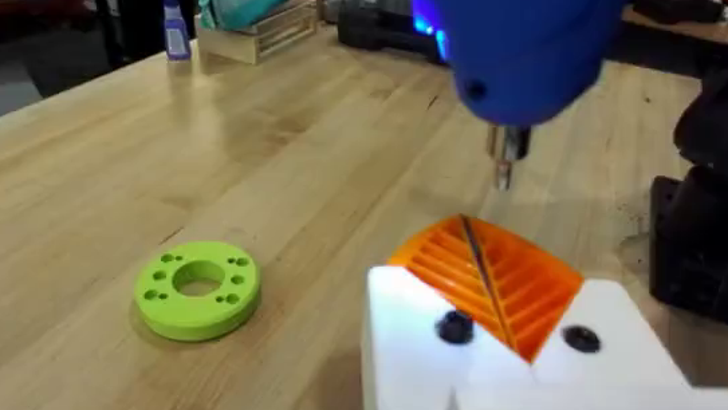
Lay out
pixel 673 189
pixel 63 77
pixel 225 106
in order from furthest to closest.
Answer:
pixel 63 77 > pixel 225 106 > pixel 673 189

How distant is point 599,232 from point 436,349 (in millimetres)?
435

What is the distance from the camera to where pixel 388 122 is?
630mm

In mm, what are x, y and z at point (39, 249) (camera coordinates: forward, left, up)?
(397, 271, -38)

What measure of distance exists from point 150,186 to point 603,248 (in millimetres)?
440

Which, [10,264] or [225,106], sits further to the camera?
[225,106]

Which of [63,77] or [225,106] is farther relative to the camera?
[63,77]

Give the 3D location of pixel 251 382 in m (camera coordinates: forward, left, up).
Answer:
(0.318, 0.074, -0.117)

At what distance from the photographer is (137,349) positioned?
330 mm

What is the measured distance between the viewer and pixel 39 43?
9.161ft

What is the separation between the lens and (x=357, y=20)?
801mm

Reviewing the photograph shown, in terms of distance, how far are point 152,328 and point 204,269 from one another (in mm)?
58

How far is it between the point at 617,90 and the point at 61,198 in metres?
0.776

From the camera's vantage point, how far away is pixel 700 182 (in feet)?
1.385

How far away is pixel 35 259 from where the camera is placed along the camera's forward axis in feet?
1.273

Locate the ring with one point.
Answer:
(197, 290)

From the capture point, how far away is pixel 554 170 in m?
0.570

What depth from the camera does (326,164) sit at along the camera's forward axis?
539 mm
